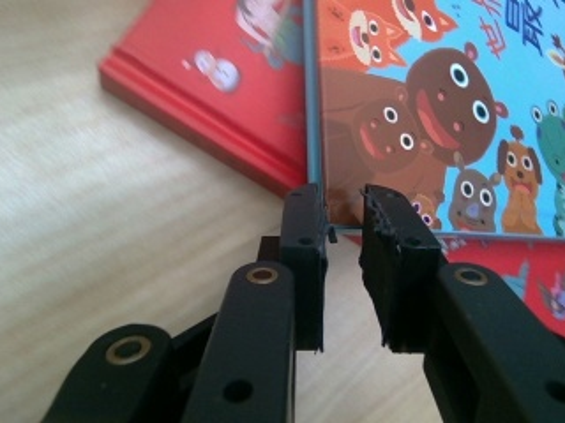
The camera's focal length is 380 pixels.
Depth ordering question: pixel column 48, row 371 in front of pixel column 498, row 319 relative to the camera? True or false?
False

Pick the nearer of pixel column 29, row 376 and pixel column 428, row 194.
pixel column 29, row 376

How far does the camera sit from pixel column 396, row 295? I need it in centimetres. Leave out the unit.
7.7

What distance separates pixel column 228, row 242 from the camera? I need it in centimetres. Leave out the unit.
12.1

